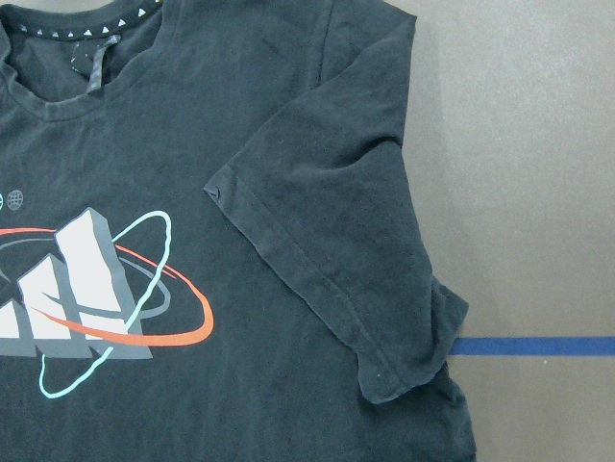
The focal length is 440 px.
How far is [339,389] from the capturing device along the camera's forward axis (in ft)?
0.870

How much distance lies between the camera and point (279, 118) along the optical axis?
29.7cm

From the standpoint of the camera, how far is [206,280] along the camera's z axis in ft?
1.007

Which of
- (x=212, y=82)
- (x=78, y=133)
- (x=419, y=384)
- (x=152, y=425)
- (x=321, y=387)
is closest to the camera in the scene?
(x=419, y=384)

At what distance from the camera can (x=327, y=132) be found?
27.9cm

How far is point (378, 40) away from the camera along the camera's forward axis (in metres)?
0.294

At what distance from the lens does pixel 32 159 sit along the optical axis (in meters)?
0.377

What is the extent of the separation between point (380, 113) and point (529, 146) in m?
0.090

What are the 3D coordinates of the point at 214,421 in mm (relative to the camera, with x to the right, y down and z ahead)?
(-61, 124, 287)

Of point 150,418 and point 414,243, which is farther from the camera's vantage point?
point 150,418

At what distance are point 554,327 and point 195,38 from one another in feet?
1.043

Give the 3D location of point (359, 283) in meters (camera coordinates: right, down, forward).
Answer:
(0.029, 0.031, 0.254)

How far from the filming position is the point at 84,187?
1.163ft

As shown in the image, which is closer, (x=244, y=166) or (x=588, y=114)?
(x=588, y=114)

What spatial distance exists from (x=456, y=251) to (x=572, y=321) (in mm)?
70

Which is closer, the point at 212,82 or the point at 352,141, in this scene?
the point at 352,141

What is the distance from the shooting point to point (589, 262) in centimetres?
24.2

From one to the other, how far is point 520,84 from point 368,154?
0.103 metres

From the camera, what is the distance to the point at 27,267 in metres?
0.360

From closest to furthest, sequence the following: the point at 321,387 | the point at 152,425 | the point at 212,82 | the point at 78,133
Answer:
the point at 321,387 < the point at 152,425 < the point at 212,82 < the point at 78,133

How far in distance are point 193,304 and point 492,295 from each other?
193mm

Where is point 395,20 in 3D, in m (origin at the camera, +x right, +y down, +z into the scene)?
(0.058, -0.139, 0.297)

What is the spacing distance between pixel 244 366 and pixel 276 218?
0.097 m
